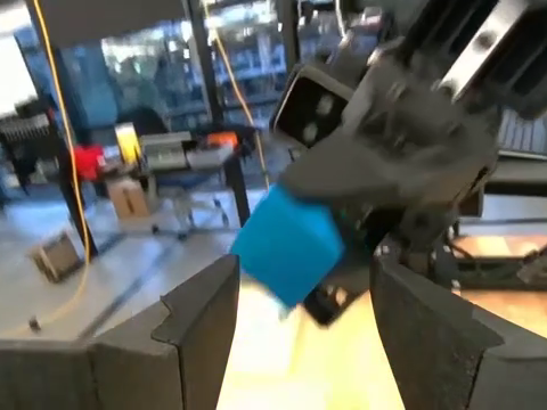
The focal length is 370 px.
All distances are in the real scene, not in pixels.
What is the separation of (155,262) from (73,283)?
2.040 ft

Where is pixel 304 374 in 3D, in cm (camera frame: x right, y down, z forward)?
(4.2, 22.8, 49.2)

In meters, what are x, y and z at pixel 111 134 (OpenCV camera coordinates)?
(-1.739, -0.750, 3.926)

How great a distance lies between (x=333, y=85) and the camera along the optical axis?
0.214 metres

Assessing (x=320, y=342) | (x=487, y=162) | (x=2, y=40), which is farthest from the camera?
(x=2, y=40)

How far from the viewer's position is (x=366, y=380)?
0.465 metres

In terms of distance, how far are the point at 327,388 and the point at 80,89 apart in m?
4.183

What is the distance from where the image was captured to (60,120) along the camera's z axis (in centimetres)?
225.0

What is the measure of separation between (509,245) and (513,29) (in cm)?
61.3

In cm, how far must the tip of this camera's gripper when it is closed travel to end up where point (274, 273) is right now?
1.3

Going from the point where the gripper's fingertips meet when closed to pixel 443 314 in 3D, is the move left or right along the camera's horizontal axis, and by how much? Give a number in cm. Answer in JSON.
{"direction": "right", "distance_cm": 2.2}

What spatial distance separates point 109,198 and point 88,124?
82.2 centimetres

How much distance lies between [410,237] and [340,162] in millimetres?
85

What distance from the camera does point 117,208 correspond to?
145.12 inches

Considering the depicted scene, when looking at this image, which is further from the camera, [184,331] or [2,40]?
[2,40]

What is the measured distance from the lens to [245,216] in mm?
2522

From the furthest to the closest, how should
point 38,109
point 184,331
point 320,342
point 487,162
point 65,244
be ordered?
point 65,244
point 38,109
point 320,342
point 487,162
point 184,331

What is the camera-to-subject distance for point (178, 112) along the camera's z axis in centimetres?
368.0

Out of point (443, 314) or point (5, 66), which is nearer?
point (443, 314)

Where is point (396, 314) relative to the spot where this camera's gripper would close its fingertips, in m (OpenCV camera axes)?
(0.019, 0.006, -0.023)

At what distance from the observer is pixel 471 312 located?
0.229 feet

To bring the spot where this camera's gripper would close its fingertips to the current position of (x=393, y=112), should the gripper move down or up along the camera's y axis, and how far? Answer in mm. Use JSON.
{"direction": "up", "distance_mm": 61}

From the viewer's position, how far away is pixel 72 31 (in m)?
3.477

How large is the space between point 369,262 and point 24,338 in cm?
268.3

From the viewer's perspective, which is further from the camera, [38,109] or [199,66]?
[199,66]

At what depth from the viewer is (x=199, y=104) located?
360.3cm

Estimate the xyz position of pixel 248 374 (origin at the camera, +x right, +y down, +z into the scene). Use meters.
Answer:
(-0.034, 0.234, 0.505)
